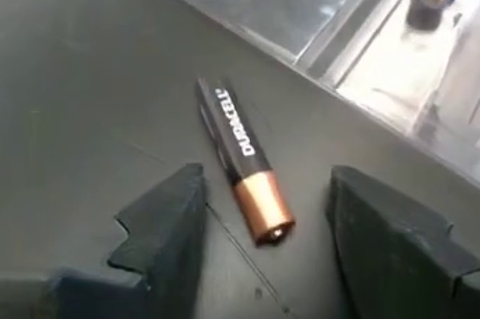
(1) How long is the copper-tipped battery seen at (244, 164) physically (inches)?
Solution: 1.8
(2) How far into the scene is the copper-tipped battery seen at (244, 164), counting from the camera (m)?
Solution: 0.108
